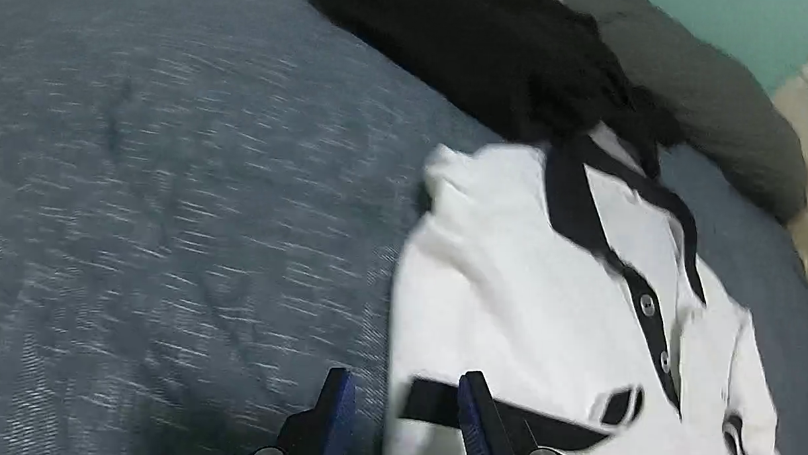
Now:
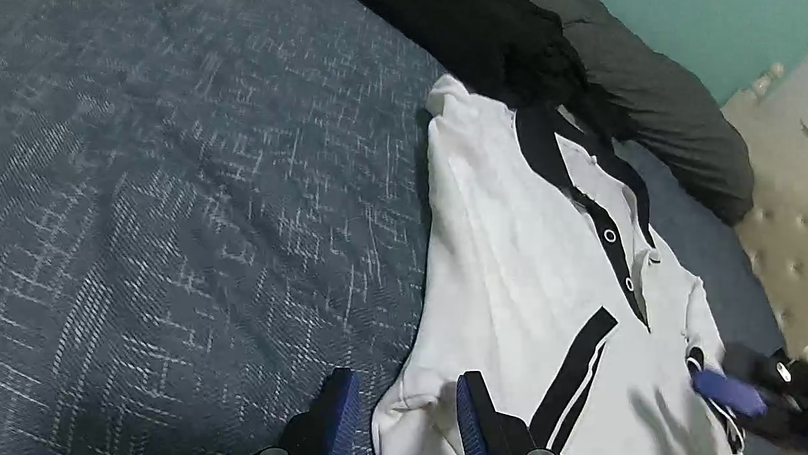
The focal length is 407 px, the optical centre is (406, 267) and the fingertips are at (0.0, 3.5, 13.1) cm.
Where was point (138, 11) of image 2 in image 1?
[85, 113]
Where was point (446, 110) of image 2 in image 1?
[440, 204]
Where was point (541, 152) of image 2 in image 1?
[570, 207]
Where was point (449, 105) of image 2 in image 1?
[444, 197]
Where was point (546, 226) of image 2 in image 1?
[569, 309]
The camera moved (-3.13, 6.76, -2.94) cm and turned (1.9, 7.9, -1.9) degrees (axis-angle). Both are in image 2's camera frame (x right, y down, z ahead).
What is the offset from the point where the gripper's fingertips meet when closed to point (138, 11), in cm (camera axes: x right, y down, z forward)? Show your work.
Same point in image 1: (85, 113)
Lens distortion: large, but it mostly cancels out here
With the camera's turn undone = (85, 113) rotated by (-1.9, -7.9, 1.9) degrees = (-6, 97)
Parallax in x = -6 - 138 = -144 px
Pixels from centre = -6 - 406 = -412 px
Depth = (focal length * move right - pixels from centre * move ahead) / parallax = (407 * (-3.13) - (-412) * (-2.94)) / (-144) = (-1273.91 - 1211.28) / (-144) = -2485.19 / (-144) = 17.3 cm
Right of the camera ≈ -16.6 cm
Down from the camera ≈ -15.9 cm
From the fingertips = (right, down, depth) - fingertips = (-16.6, -15.9, 17.3) - (0.0, 3.5, 13.1) = (-16.6, -19.4, 4.2) cm
Between the fingers? no
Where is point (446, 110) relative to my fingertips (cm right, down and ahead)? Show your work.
Same point in image 1: (440, 204)
Lens distortion: small
With the camera's turn undone = (440, 204) rotated by (-1.9, -7.9, 1.9) degrees = (386, 218)
Parallax in y = 218 - 110 = 108 px
Pixels from centre = 218 - 267 = -49 px
Depth = (focal length * move down - pixels from centre * move ahead) / parallax = (407 * 6.76 - (-49) * (-2.94)) / 108 = (2751.32 - 144.06) / 108 = 2607.26 / 108 = 24.1 cm
Right of the camera ≈ 2.5 cm
Down from the camera ≈ -9.9 cm
From the fingertips = (right, down, depth) - fingertips = (2.5, -9.9, 24.1) - (0.0, 3.5, 13.1) = (2.5, -13.4, 11.0) cm
Between the fingers? no
